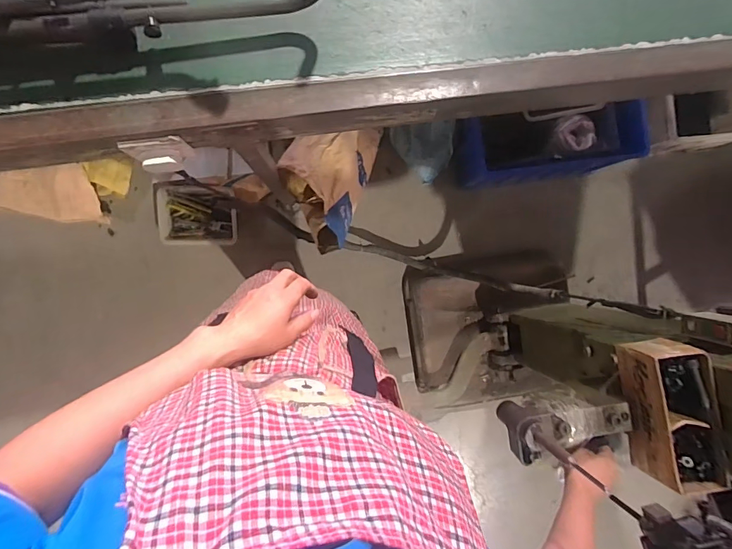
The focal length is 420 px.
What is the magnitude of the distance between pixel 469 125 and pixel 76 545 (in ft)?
4.102

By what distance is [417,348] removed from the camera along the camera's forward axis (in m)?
1.384

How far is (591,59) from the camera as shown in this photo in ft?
2.035

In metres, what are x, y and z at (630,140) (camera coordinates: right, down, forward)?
(0.768, -0.390, 1.222)

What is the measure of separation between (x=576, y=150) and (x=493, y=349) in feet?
2.066

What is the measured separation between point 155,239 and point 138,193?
152mm

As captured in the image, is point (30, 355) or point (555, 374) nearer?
point (555, 374)

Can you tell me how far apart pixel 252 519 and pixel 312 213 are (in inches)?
38.19

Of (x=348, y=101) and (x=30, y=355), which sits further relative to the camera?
(x=30, y=355)

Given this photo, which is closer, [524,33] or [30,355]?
[524,33]

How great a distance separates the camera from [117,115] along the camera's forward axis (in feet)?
1.901

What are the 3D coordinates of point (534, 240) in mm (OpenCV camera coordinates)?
(562, -114, 1399)

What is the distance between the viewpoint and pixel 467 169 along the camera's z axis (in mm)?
1335

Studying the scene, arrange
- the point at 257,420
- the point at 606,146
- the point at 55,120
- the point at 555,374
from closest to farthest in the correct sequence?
1. the point at 257,420
2. the point at 55,120
3. the point at 555,374
4. the point at 606,146

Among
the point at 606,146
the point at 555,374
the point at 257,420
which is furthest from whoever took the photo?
the point at 606,146

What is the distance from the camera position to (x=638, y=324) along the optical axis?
0.882 metres

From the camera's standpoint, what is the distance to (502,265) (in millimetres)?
1431

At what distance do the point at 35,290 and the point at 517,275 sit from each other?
5.076 feet

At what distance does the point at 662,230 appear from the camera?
82.11 inches

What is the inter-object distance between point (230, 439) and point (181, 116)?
19.54 inches

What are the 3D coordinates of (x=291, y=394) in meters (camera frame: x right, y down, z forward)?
(-0.055, 0.089, 0.313)

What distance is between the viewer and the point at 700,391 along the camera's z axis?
60.3 cm

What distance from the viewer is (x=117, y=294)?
1.361m
